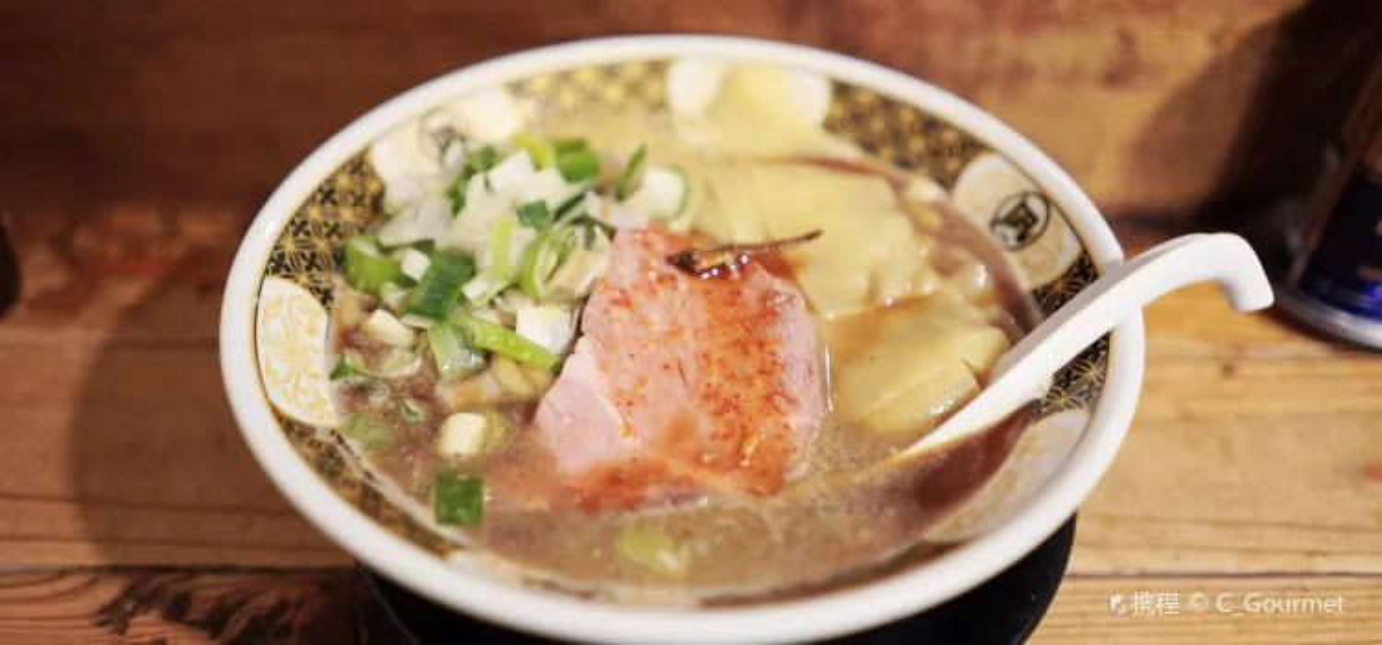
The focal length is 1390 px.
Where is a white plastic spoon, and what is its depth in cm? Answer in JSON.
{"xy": [1102, 319], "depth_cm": 32.3}
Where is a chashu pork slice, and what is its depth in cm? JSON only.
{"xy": [682, 384], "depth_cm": 33.3}
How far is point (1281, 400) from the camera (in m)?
0.41
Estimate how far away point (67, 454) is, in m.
0.39
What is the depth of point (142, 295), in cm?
44.3
